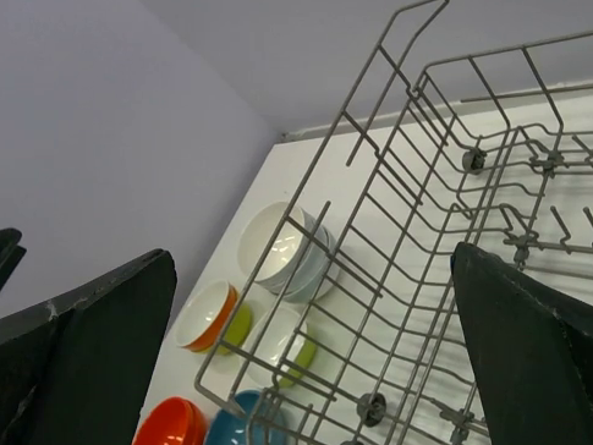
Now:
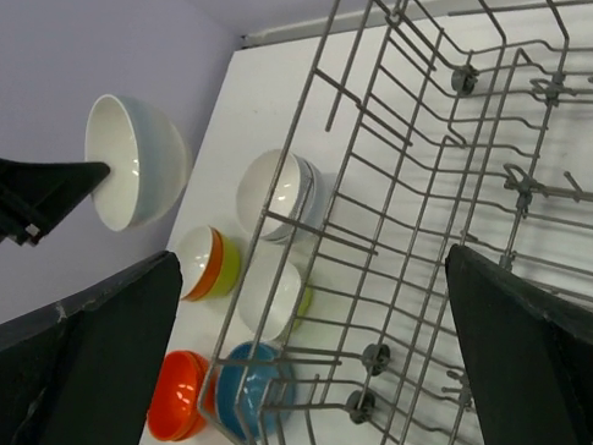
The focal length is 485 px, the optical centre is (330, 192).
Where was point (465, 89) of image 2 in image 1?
[473, 167]
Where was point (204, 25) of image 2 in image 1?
[252, 118]
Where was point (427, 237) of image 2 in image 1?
[430, 289]
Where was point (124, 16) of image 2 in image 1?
[186, 99]
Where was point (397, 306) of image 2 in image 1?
[397, 353]
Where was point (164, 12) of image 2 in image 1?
[220, 102]
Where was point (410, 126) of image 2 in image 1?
[422, 187]
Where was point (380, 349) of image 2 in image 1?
[376, 397]
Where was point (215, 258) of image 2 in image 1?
[225, 312]
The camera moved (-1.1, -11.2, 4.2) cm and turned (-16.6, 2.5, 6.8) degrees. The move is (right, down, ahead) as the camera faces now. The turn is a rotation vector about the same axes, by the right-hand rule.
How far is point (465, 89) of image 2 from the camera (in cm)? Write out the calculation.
In image 1: (473, 167)
Lens distortion: small
Corrected for the turn = (473, 167) rotated by (16.6, -2.5, -6.8) degrees = (446, 4)
Disparity in y = 4 − 89 = -85 px
Pixels from centre = 4 − 192 = -188 px
Depth = (focal length × move down − pixels from centre × move ahead) / disparity = (485 × (-11.2) − (-188) × 4.2) / (-85) = (-5432 − (-789.6)) / (-85) = -4642.4 / (-85) = 54.6 cm
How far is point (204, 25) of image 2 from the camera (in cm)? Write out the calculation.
In image 1: (252, 118)
Lens distortion: small
Corrected for the turn = (252, 118) rotated by (16.6, -2.5, -6.8) degrees = (204, -25)
Disparity in y = -25 − 25 = -50 px
Pixels from centre = -25 − 192 = -217 px
Depth = (focal length × move down − pixels from centre × move ahead) / disparity = (485 × (-11.2) − (-217) × 4.2) / (-50) = (-5432 − (-911.4)) / (-50) = -4520.6 / (-50) = 90.4 cm
